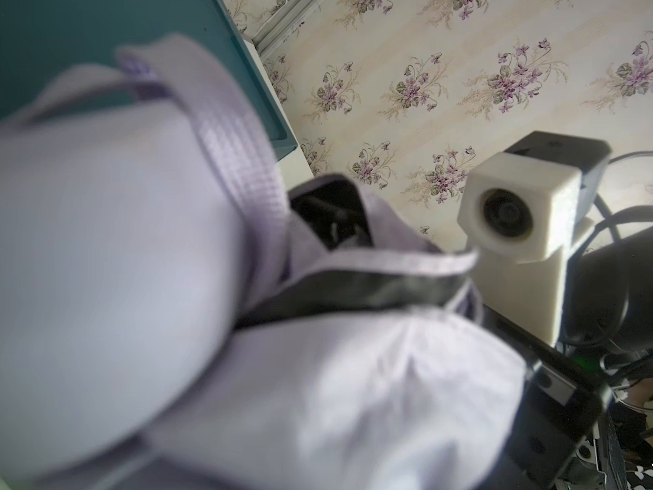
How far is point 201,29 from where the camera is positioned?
0.617 ft

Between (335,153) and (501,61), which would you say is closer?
(501,61)

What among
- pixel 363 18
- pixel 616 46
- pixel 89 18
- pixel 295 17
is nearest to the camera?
pixel 89 18

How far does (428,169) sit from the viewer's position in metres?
0.719

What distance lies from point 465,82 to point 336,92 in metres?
0.326

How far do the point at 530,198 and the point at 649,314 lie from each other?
0.115 metres

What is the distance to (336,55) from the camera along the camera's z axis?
735mm

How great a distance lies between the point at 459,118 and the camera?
0.662 metres

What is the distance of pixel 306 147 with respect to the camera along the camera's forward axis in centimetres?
83.4

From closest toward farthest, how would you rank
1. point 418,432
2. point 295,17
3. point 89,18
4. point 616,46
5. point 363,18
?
point 418,432, point 89,18, point 616,46, point 363,18, point 295,17

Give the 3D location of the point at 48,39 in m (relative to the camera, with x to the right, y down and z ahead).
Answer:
(-0.100, -0.070, 0.107)

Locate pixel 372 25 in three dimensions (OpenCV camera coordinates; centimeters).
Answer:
(11.8, -51.3, 68.3)

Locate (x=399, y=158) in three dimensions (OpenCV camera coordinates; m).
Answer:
(0.199, -0.219, 0.740)

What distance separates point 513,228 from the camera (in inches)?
3.93

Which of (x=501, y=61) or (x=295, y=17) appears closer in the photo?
(x=501, y=61)

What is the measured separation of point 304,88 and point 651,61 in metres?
0.763

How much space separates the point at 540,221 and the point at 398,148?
697mm

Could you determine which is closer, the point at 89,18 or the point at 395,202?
the point at 89,18

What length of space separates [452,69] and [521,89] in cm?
16.0

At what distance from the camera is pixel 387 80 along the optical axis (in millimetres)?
704

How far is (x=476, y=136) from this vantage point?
658mm

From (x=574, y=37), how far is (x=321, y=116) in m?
0.589

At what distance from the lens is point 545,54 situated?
56.9 cm
